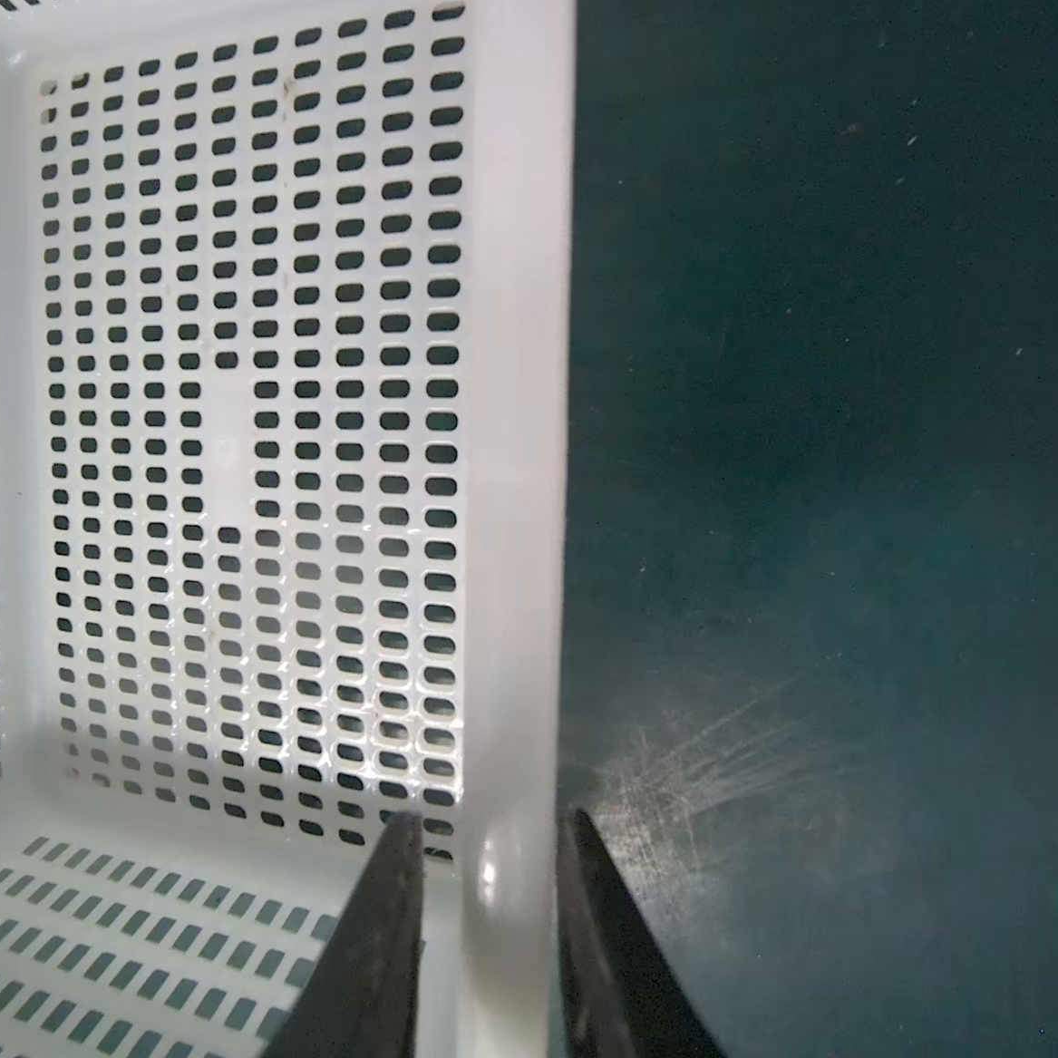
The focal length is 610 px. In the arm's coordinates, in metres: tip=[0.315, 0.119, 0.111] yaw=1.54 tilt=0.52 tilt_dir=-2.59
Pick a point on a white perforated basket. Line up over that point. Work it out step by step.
White perforated basket: pixel (80, 274)
Spot straight below the gripper: (482, 850)
Gap right in the image ≈ -0.189 m
Gap up in the image ≈ 0.125 m
Image right, in the arm's axes = (cos(yaw), sin(yaw)) = (cos(1.54), sin(1.54)) = (0.031, 1.000)
Image up, in the arm's axes = (-sin(yaw), cos(yaw)) = (-1.000, 0.031)
Move = gap right × image right + gap up × image up = -0.189 × (0.031, 1.000) + 0.125 × (-1.000, 0.031) = (-0.131, -0.185) m
Goal = tip + move = (0.315, 0.119) + (-0.131, -0.185) = (0.184, -0.066) m
Distance to move = √((-0.131)² + (-0.185)²) = 0.227 m
Lined up before the move (within 0.02 m)? 0.227 ≥ 0.02, so no
